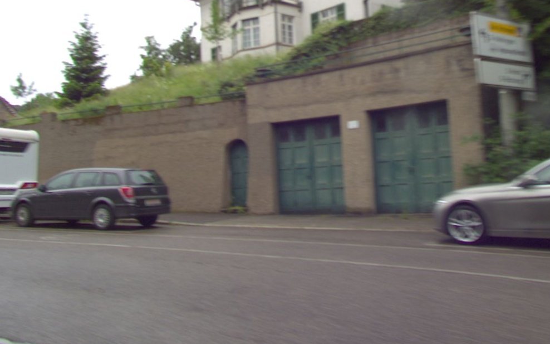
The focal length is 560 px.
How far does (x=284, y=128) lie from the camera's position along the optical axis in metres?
17.7

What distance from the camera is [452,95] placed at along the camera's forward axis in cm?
1346

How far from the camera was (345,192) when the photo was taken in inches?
622

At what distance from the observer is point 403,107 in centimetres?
1462

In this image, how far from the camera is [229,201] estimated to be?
17901 mm

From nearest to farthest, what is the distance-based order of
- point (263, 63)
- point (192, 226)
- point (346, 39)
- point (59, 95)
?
point (192, 226)
point (263, 63)
point (346, 39)
point (59, 95)

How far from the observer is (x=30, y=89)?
1188 inches

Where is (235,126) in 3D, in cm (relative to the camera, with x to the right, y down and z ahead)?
(-124, -140, 1779)

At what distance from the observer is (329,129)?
16.1 m

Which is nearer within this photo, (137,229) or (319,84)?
(137,229)

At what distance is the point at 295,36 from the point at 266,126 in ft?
49.0

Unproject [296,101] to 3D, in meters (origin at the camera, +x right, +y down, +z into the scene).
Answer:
(0.65, -2.02, 16.31)

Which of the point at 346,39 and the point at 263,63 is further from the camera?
the point at 346,39

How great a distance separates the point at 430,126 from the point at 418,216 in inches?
95.4

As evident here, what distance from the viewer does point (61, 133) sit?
68.5 feet

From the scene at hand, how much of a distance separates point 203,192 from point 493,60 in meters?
9.85

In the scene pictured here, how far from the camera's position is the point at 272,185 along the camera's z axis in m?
16.7

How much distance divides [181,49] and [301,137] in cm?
2815

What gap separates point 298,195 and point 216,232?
4.84 meters

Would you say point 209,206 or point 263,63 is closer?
point 209,206

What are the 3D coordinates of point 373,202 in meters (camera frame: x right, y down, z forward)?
(2.66, 0.79, 14.98)

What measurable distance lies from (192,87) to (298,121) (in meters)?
8.67

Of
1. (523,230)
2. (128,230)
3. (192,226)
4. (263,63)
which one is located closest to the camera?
(523,230)
